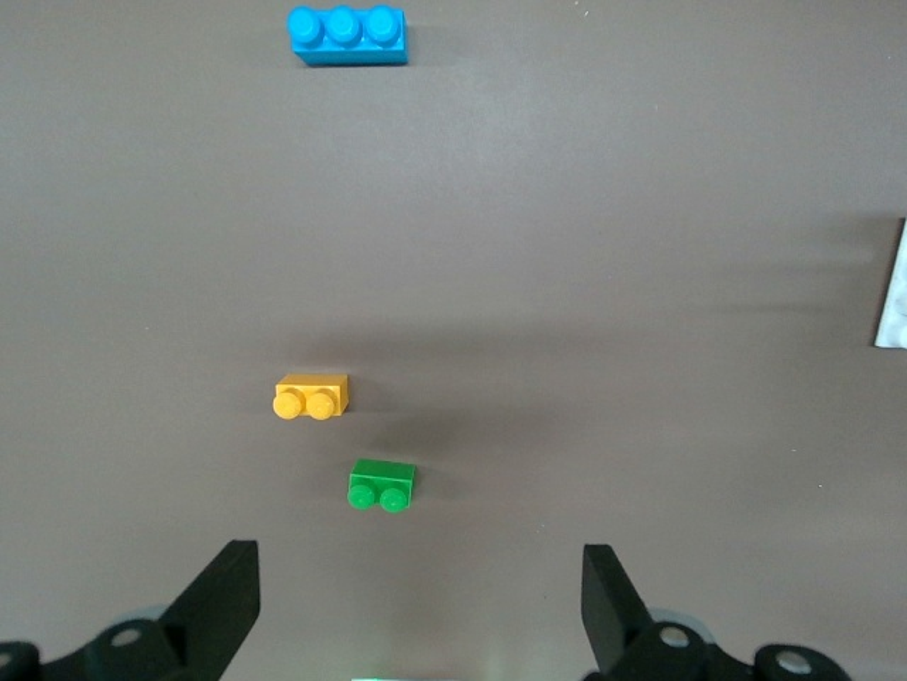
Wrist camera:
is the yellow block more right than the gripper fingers no
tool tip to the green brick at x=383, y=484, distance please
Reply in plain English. Straight-line range from the fingertips to the green brick at x=383, y=484: 39.2 centimeters.
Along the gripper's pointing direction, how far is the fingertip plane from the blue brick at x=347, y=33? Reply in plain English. The blue brick at x=347, y=33 lies ahead of the gripper tips, along the gripper axis, by 30.9 centimeters.
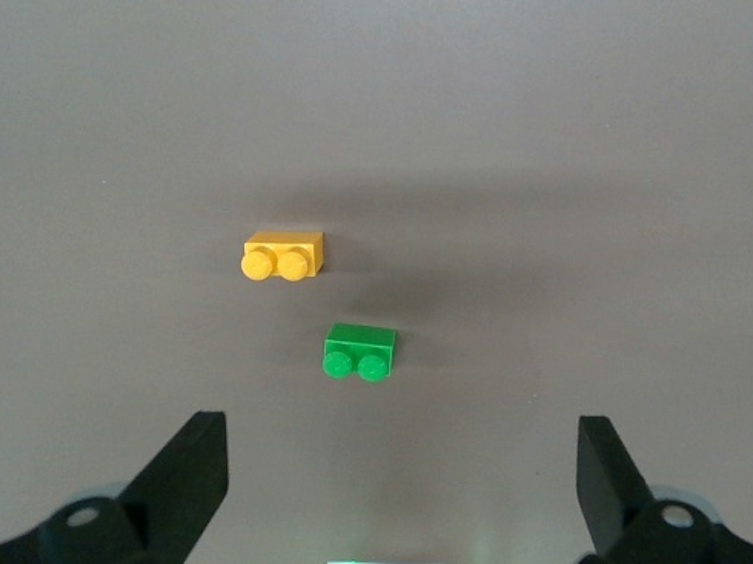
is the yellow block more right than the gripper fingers no
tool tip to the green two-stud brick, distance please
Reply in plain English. Straight-line range from the fingertips to the green two-stud brick: 39.1 centimeters.
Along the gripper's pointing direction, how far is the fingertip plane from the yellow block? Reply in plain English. The yellow block lies ahead of the gripper tips, along the gripper axis, by 34.9 centimeters.
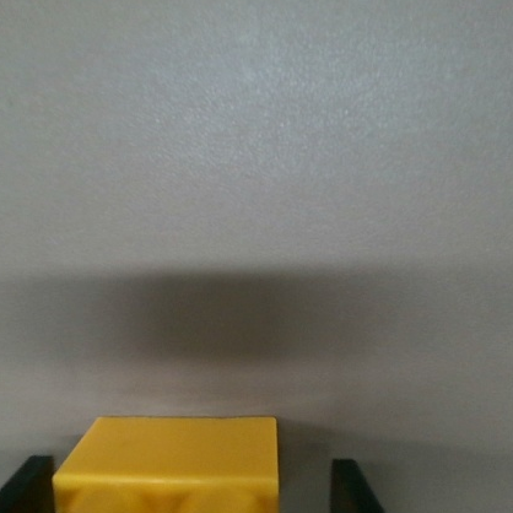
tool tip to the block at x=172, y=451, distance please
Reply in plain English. Straight-line range from the fingertips to the block at x=172, y=451: 2.6 centimeters.
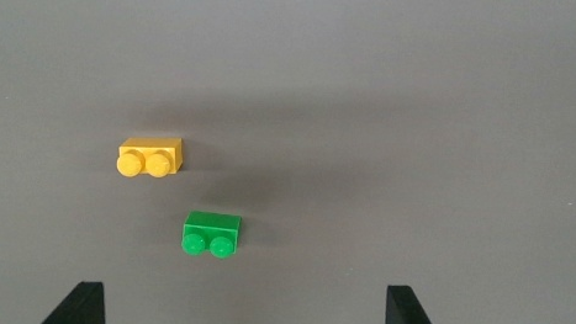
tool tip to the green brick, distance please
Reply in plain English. Straight-line range from the fingertips to the green brick: 39.2 centimeters.
